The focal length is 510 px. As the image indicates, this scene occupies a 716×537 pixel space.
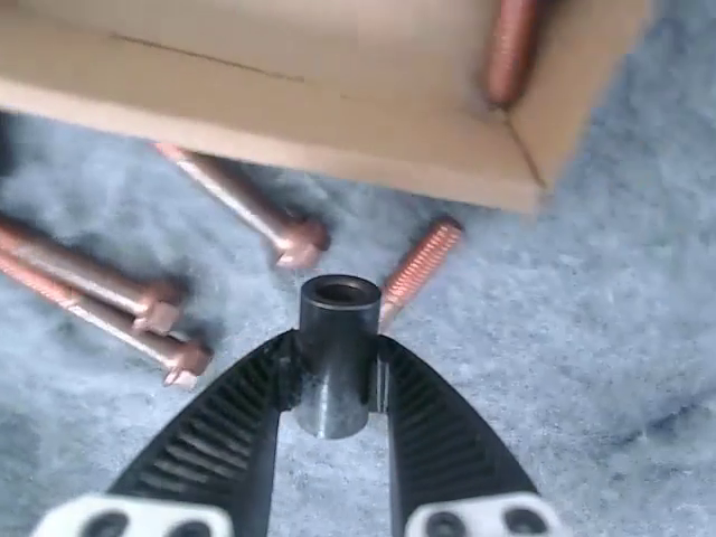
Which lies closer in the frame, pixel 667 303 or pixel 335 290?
pixel 335 290

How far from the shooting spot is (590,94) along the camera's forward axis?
0.342ft

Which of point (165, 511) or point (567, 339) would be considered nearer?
point (165, 511)

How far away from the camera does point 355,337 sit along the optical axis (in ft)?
0.37

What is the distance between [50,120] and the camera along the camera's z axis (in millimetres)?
144

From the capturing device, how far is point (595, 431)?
20.6 centimetres

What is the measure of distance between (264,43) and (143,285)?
3.49 inches

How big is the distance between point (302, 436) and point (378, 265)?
88 millimetres

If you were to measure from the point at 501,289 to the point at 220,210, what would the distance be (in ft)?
0.31

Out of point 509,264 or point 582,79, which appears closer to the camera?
point 582,79

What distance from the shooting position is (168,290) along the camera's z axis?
17.2 centimetres

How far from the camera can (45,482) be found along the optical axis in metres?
0.24

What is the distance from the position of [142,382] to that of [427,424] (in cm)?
14.4

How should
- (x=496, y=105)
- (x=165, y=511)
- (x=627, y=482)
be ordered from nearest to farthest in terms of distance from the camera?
1. (x=165, y=511)
2. (x=496, y=105)
3. (x=627, y=482)

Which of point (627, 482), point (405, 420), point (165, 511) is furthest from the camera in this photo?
point (627, 482)

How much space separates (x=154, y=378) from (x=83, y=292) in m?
0.05

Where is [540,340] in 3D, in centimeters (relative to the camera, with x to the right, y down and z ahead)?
(6.7, 2.7, 18.2)

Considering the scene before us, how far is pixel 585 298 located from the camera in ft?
0.57

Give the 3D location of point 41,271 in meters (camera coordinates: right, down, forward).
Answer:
(-0.099, 0.002, 0.163)

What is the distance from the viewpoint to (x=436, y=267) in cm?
16.5

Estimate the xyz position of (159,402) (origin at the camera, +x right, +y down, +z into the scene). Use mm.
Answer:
(-79, 56, 207)

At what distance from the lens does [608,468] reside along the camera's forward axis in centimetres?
21.7

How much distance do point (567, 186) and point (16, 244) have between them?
16.9 cm
